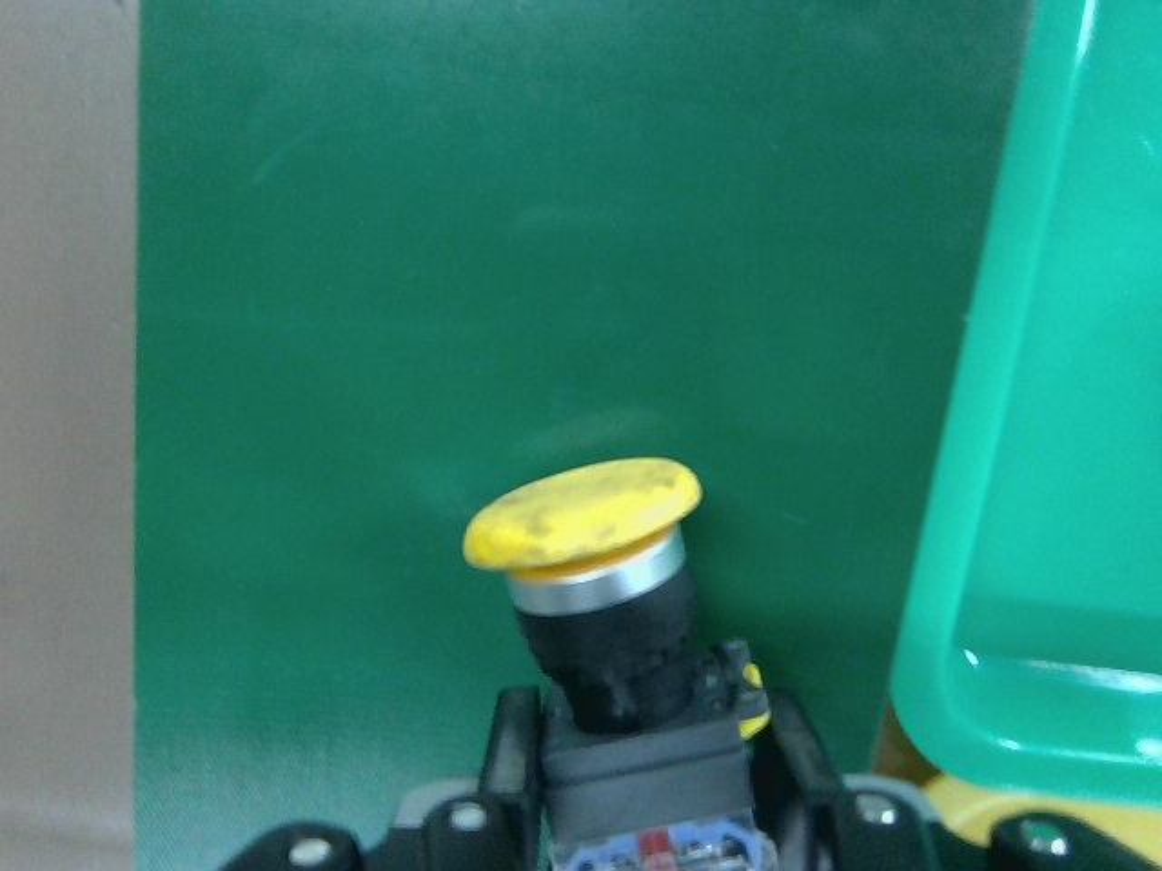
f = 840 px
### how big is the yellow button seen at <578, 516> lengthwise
Approximately 4 cm.

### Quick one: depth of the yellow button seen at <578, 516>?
The yellow button seen at <578, 516> sits about 14 cm away.

